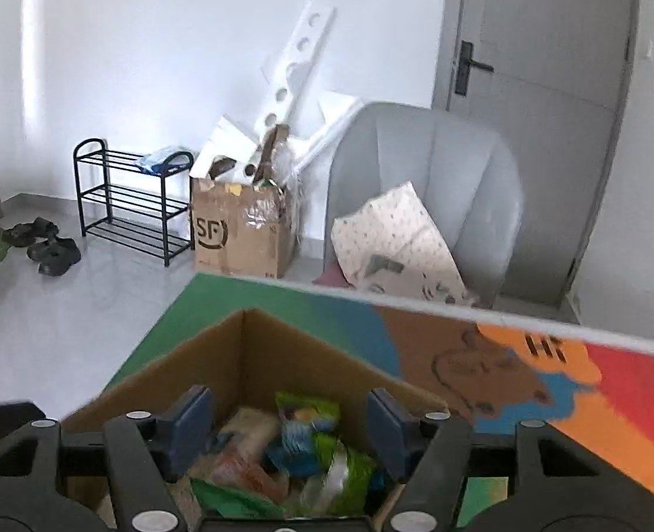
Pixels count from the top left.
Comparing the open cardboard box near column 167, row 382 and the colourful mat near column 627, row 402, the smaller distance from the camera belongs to the open cardboard box.
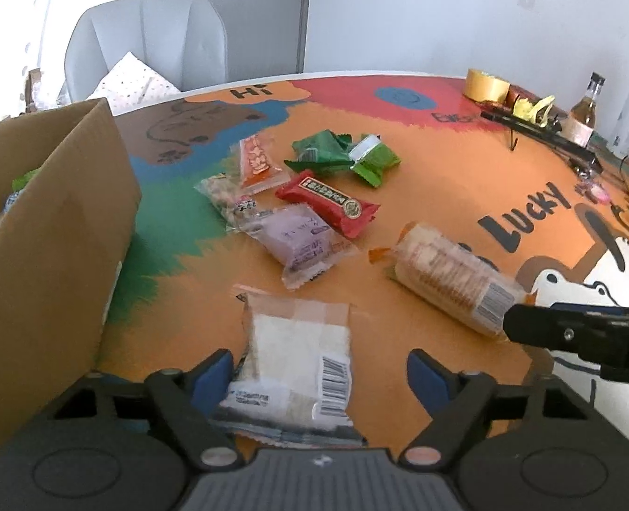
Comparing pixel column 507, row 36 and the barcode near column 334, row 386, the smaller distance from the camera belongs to the barcode near column 334, row 386.
